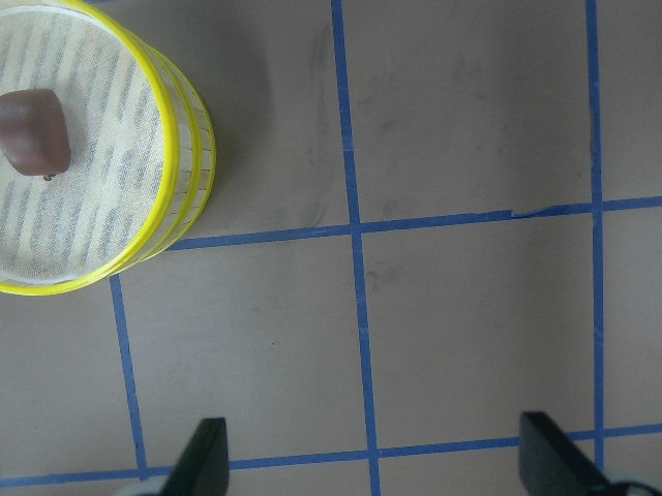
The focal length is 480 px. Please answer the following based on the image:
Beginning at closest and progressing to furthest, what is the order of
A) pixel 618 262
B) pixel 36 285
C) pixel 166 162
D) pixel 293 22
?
pixel 166 162
pixel 36 285
pixel 293 22
pixel 618 262

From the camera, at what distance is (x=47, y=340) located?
48.5cm

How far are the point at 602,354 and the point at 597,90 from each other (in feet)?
0.866

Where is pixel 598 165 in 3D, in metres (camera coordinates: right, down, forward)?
(0.254, -0.077, 0.463)

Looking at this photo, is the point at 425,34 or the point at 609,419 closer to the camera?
the point at 425,34

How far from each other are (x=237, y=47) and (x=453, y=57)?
203mm

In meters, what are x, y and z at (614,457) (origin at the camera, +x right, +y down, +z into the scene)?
(0.295, 0.226, 0.504)

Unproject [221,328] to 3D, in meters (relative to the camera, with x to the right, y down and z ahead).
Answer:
(-0.117, 0.084, 0.484)

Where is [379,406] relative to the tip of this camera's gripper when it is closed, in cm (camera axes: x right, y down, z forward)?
(3.3, 10.8, 33.6)

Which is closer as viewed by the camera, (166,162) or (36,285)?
(166,162)

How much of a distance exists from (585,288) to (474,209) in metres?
0.141

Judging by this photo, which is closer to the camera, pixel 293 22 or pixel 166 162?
pixel 166 162

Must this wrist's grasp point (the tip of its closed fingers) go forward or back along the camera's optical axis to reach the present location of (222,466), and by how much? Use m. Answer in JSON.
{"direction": "back", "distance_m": 0.021}

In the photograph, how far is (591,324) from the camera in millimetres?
485

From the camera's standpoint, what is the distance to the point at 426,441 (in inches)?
19.72

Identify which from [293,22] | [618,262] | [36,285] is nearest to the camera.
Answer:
[36,285]

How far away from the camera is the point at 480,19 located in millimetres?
445

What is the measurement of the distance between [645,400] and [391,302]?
0.943 feet

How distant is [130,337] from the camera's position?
485 mm

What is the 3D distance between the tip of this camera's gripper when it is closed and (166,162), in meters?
0.251

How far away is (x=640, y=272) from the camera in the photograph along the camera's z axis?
1.567ft

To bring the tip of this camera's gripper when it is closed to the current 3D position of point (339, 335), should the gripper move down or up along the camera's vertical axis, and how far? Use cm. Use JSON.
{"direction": "down", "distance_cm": 3.2}

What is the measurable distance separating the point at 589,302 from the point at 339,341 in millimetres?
255

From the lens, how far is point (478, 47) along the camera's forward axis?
44.8 cm

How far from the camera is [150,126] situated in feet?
1.220

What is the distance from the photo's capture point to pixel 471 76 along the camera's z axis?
452mm

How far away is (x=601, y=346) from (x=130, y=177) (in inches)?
18.66
